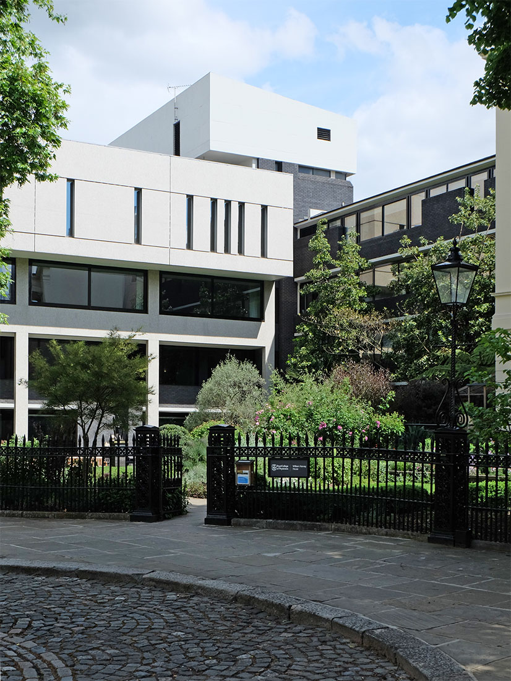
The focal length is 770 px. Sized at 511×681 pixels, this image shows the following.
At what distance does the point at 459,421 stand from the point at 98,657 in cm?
740

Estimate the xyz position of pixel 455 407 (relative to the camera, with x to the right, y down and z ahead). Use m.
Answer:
(2.77, 0.93, 10.70)

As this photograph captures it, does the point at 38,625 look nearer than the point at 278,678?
No

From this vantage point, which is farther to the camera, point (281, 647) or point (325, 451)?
point (325, 451)

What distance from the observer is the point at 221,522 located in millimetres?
12453

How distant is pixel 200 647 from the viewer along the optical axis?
5.82 meters

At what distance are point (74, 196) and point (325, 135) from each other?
2530 centimetres

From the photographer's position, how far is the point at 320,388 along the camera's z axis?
68.4ft

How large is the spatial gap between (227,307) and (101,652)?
3354 cm

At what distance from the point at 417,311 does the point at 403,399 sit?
449 cm

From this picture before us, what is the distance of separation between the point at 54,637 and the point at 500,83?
24.2ft

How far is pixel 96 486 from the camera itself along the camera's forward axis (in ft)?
47.0

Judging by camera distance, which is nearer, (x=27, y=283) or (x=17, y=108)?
(x=17, y=108)

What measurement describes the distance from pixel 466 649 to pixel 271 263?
3386 cm

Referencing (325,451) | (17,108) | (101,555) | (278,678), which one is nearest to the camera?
(278,678)

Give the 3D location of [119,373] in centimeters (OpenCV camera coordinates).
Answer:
(-396, 94, 2236)

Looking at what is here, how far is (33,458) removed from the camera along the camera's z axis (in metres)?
15.0

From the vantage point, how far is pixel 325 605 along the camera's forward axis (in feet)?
22.0

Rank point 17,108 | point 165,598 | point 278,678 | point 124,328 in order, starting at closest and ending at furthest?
point 278,678 → point 165,598 → point 17,108 → point 124,328

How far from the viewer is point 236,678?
511cm

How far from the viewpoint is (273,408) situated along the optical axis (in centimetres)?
2003

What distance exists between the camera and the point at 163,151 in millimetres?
53125

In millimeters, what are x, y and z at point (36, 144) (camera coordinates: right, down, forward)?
(-5108, -4560, 17938)
